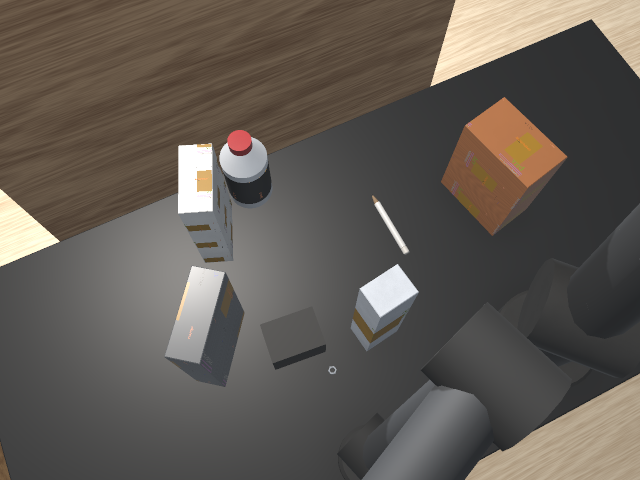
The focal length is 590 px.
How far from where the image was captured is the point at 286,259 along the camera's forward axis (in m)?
0.823

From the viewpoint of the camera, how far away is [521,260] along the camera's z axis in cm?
82.3

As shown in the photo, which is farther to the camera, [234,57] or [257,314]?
[234,57]

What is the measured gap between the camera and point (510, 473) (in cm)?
131.4

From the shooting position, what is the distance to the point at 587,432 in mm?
1345

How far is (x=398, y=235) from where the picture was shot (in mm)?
827

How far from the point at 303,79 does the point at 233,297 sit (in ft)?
2.593

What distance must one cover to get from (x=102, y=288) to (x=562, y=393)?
64.5cm

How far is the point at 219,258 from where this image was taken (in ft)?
2.650

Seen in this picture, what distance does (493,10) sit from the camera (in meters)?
1.783

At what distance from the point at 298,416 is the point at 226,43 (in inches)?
28.86

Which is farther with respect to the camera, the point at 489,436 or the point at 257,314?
the point at 257,314

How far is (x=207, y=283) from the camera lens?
62.6 centimetres

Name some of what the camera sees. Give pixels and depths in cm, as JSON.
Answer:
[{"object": "block", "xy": [293, 338], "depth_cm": 73.1}]

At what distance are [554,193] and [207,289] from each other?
530 millimetres

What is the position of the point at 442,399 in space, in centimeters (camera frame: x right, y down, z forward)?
(7.1, 9.2, 34.1)

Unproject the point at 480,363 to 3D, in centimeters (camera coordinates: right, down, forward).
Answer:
(9.0, 6.9, 33.1)

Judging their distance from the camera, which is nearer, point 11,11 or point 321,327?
point 321,327
